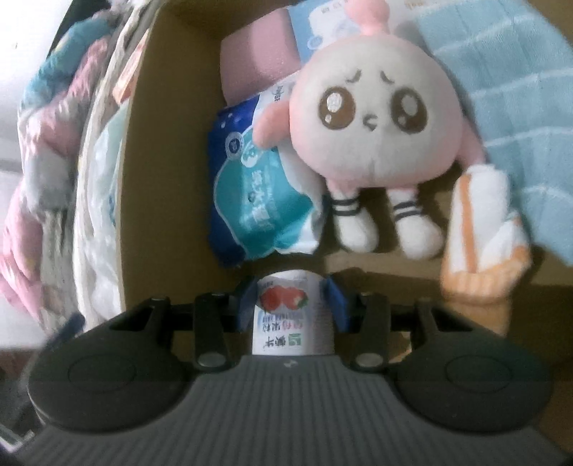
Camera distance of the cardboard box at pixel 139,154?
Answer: 6.5 inches
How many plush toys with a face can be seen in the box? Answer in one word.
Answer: One
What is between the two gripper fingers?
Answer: A small white item with a red picture on it is between the gripper fingers.
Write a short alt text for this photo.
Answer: Robot gripper reaching into a box with a plush toy and packages
